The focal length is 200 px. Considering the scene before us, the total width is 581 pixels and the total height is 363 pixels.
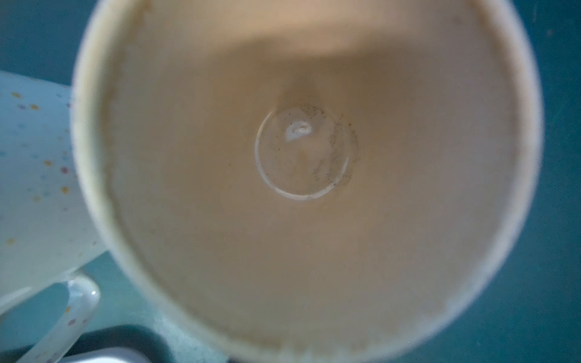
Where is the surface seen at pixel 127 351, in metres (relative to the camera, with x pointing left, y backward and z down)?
(0.133, -0.165, 0.139)

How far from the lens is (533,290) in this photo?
154 millimetres

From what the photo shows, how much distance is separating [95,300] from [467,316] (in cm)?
24.9

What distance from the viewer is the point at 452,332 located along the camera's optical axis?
0.526 feet

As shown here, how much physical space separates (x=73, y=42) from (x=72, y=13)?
0.018 m

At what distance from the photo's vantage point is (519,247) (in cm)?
15.1

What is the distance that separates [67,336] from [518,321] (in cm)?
29.1

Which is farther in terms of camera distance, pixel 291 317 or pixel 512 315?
pixel 512 315

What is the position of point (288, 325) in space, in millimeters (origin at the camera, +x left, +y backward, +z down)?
(1, -50, 36)

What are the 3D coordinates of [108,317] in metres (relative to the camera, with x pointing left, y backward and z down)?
(0.152, -0.169, 0.117)

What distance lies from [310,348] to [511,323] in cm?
21.4

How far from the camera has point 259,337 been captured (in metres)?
0.046

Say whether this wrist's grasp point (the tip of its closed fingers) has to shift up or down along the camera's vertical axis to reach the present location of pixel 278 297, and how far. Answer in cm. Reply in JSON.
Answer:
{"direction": "up", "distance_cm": 1.6}

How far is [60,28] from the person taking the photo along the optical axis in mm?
143

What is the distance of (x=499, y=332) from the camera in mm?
159

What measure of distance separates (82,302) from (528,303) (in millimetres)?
294

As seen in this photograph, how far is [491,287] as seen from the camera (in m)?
0.155

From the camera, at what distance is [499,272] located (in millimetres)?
154

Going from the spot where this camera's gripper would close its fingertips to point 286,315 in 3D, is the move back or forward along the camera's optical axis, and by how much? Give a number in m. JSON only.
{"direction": "back", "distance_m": 0.042}

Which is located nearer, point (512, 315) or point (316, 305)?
point (316, 305)

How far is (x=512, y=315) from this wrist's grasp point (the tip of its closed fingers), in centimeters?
19.1

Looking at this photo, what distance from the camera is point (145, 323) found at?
0.168 meters

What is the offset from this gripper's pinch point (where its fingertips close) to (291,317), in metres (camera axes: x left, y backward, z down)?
(-0.001, 0.043, -0.015)

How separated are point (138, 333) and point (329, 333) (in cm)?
20.5

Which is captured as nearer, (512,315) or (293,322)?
(293,322)
